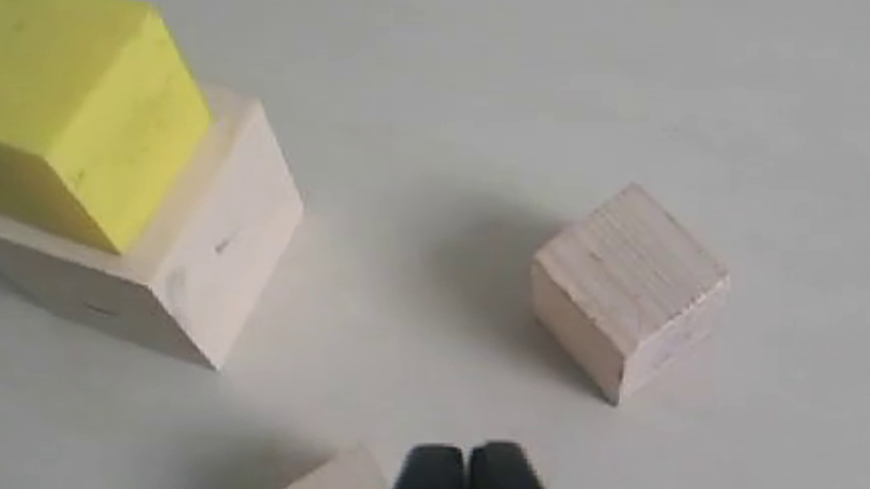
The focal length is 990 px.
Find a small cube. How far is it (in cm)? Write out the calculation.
Position in the image: (628, 287)
Edges: (562, 342), (688, 233)
Apparent size = √((688 - 562)² + (342 - 233)²) = 167 px
True size ≈ 6.2 cm
Distance = focal length × true size / apparent size = 990 × 6.2 / 167 = 36.8 cm
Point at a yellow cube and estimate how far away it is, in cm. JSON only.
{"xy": [53, 97], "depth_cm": 28.6}
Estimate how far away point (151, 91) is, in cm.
31.1
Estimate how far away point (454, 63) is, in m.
0.456
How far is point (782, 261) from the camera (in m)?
0.391
